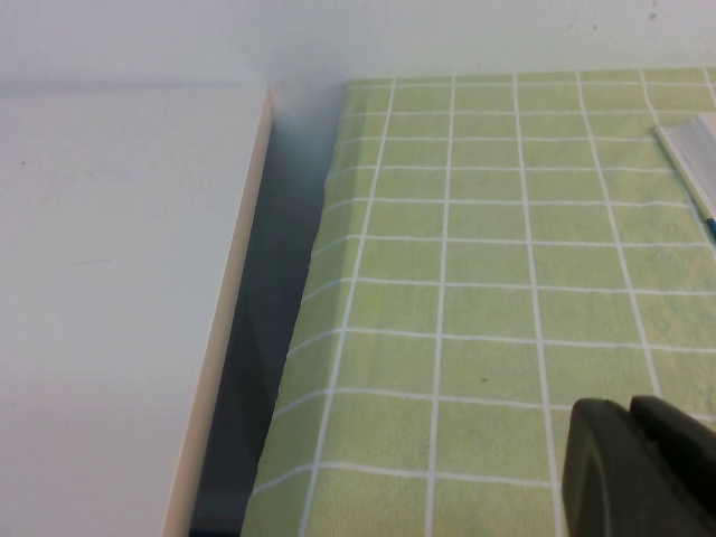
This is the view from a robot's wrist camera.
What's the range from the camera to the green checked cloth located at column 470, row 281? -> 0.364 m
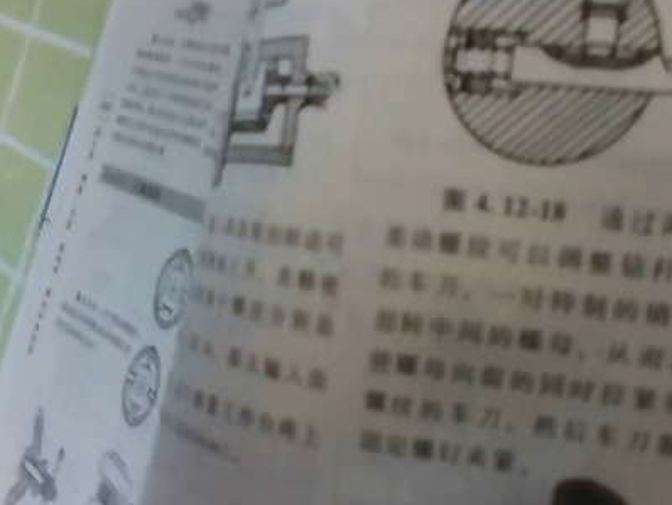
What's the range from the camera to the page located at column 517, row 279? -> 0.136 m
